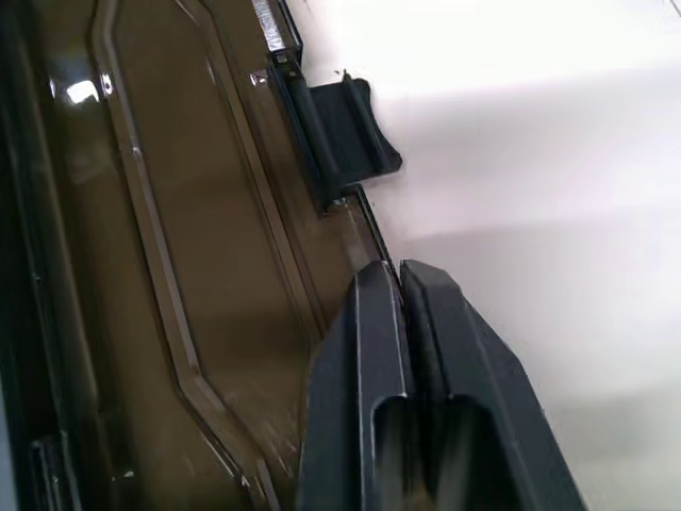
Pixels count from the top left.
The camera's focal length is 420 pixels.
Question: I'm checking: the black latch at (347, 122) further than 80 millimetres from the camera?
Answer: Yes.

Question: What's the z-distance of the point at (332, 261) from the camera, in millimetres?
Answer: 107 millimetres.

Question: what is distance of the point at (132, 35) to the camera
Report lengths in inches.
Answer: 4.8 inches.

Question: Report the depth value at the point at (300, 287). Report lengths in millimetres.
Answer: 105 millimetres.

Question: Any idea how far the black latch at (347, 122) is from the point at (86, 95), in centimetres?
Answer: 7.4 centimetres.

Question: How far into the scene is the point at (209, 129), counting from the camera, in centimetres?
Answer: 11.6 centimetres.

